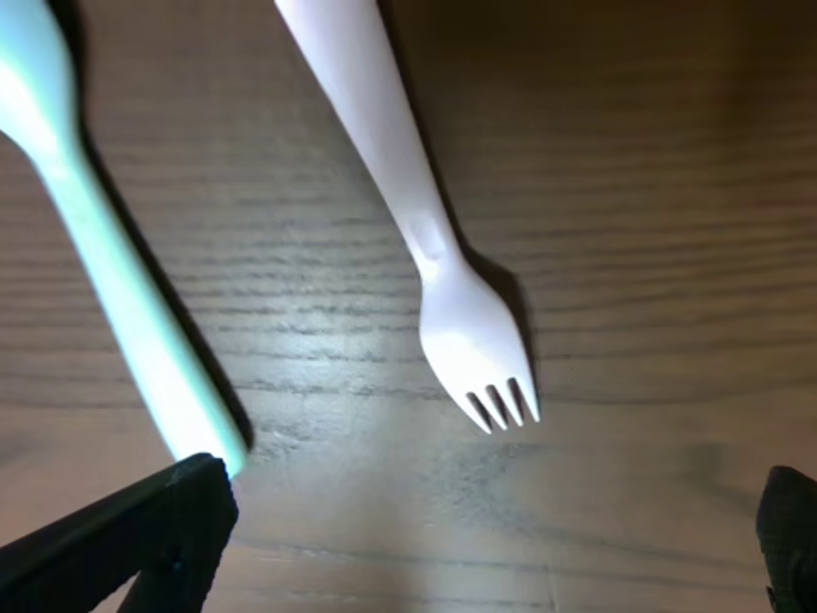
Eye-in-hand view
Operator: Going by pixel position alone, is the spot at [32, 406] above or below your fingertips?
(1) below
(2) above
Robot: (2) above
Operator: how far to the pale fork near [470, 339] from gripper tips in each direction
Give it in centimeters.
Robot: 0.5 cm to the left, 0.1 cm up and 5.9 cm forward
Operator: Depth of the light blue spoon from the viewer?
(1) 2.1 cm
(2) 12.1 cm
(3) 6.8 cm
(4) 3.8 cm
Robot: (2) 12.1 cm
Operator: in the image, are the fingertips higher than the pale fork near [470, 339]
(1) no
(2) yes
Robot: (1) no
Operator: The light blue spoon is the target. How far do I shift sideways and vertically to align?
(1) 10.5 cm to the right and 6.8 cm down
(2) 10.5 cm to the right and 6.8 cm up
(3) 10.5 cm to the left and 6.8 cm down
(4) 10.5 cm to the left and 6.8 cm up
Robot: (4) 10.5 cm to the left and 6.8 cm up
